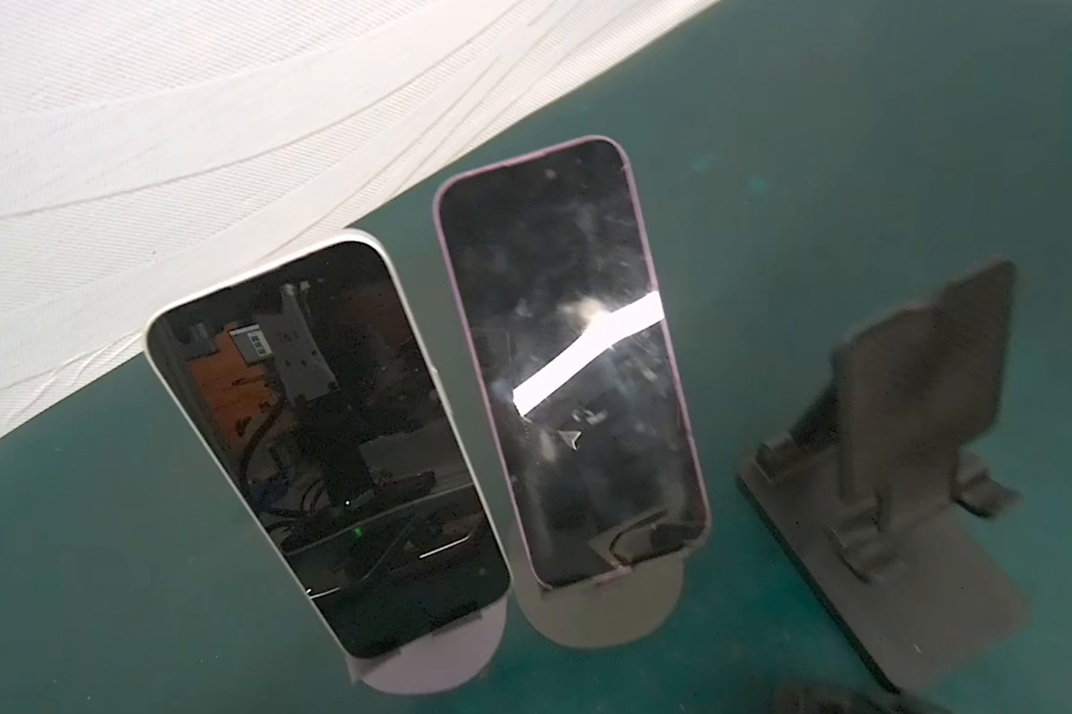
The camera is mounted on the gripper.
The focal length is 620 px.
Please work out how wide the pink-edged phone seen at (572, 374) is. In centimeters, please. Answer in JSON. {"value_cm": 7.0}
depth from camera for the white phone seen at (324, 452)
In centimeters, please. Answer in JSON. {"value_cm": 19.5}
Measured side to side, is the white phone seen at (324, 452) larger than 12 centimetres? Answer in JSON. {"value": false}
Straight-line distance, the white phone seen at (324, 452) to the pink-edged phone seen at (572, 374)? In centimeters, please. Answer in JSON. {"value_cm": 9.0}
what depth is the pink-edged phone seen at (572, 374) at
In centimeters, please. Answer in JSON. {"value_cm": 22.4}
